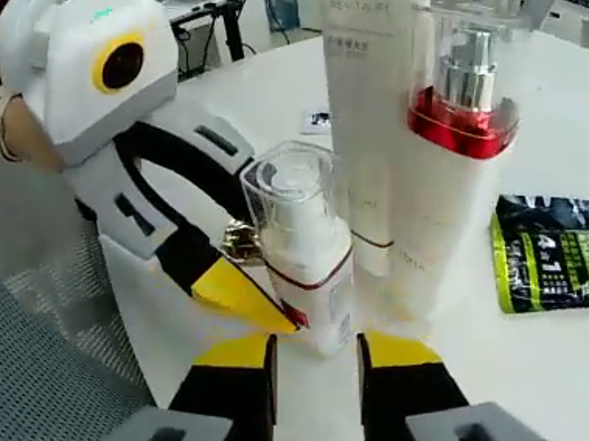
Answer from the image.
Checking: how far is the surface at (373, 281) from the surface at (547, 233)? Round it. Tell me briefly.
About 6 inches, straight-line.
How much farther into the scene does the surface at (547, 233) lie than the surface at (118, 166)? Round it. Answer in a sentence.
Depth difference is 2 inches.
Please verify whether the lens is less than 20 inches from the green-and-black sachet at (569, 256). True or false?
True
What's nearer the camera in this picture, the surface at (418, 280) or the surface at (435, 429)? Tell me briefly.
The surface at (435, 429), by the look of it.
